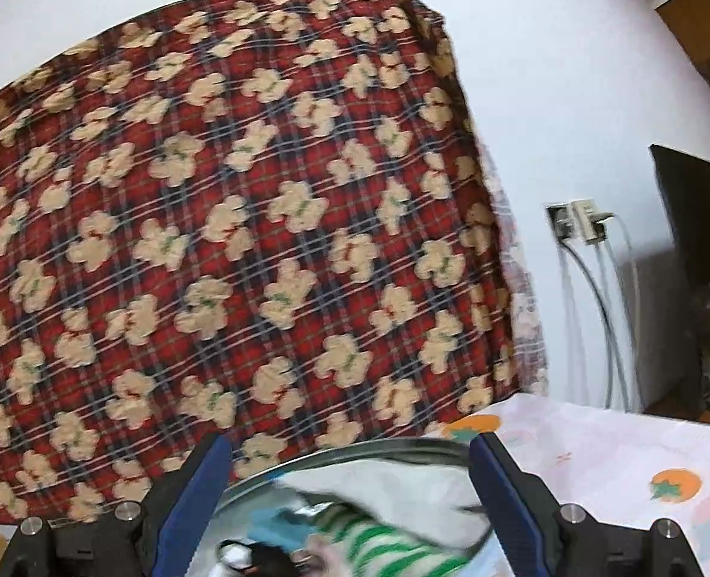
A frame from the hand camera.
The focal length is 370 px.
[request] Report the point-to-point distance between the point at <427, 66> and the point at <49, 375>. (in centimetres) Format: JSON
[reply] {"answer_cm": 75.6}
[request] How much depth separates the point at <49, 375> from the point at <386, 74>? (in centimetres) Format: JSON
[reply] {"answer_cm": 22.1}
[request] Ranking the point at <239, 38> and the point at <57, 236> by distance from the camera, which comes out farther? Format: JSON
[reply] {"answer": "point at <239, 38>"}
